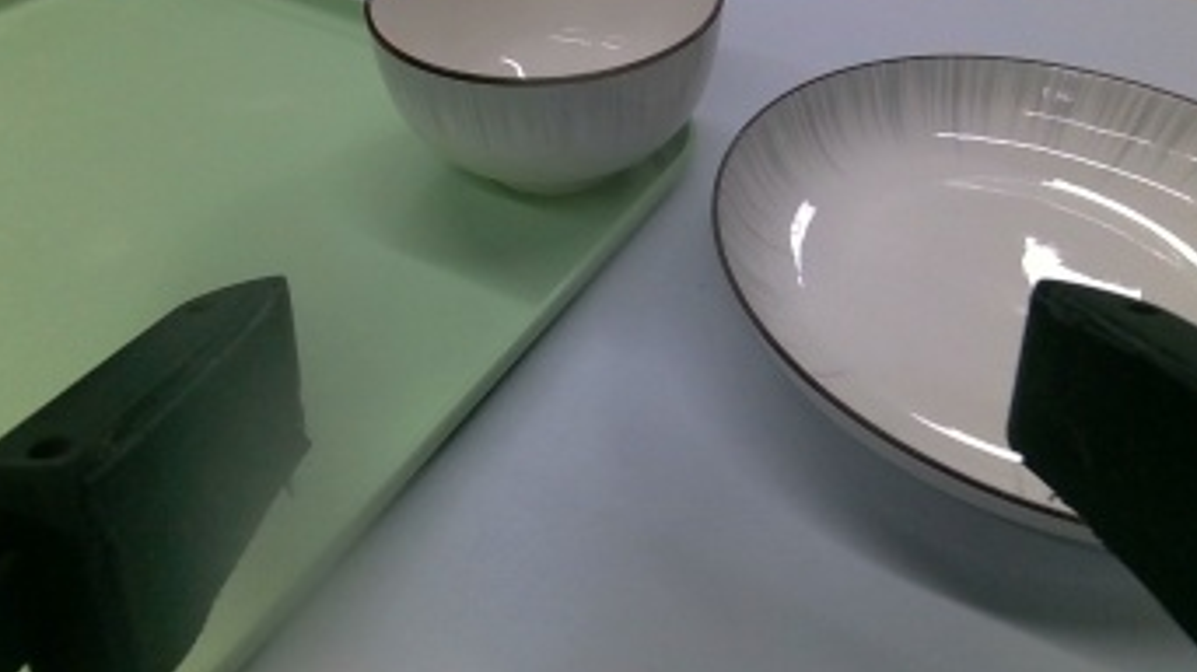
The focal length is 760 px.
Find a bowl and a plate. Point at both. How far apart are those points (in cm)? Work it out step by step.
Bowl: at (544, 19), depth ≈ 29.6 cm
Plate: at (939, 180), depth ≈ 26.3 cm
Offset in the image plane ≈ 15.4 cm
Depth offset = 29.6 − 26.3 = 3.3 cm
Distance = √(offset in the image plane² + depth offset²) = √(15.4² + 3.3²) = 15.7 cm
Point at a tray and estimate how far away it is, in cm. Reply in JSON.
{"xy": [131, 141], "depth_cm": 30.3}
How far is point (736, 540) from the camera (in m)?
0.178
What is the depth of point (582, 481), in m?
0.191
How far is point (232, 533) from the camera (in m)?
0.073
